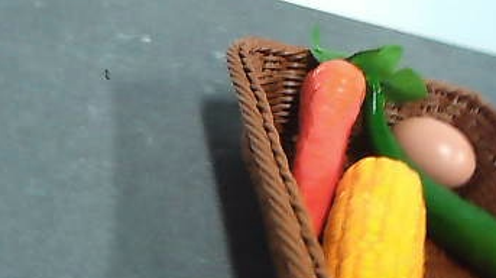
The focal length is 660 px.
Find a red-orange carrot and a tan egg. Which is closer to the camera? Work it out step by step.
Red-orange carrot: pixel (328, 129), depth: about 37.5 cm
Tan egg: pixel (437, 152), depth: about 41.8 cm
Comparison: 37.5 < 41.8
Closer: red-orange carrot
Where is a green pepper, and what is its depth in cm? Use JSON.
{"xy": [472, 230], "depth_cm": 36.2}
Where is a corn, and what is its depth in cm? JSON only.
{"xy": [378, 251], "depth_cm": 28.1}
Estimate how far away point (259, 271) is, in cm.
33.6
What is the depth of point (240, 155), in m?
0.43
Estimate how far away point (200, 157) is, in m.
0.41
